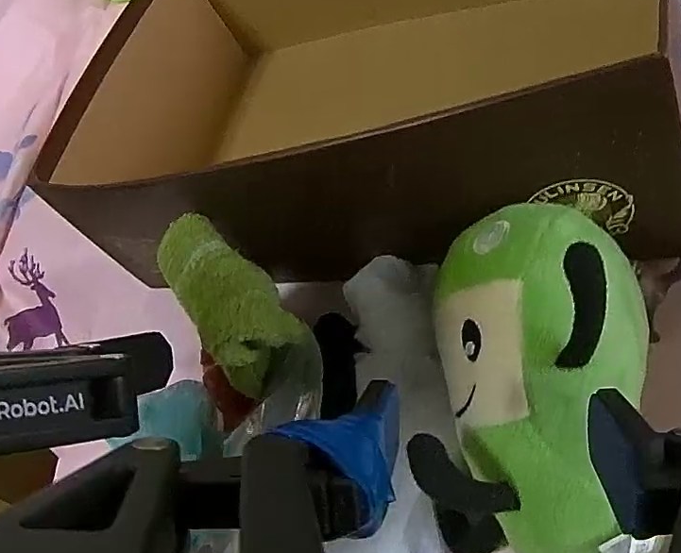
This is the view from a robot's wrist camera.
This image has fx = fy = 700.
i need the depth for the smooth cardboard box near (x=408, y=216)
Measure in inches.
10.7 inches
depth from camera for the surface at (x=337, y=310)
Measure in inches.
12.8 inches
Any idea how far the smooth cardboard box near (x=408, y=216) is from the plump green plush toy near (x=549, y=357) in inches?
3.6 inches
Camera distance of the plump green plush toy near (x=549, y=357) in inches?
7.9 inches
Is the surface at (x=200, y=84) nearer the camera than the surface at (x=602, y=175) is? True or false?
False
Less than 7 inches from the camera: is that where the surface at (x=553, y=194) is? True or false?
False
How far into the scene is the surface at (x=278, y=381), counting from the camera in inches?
11.4 inches
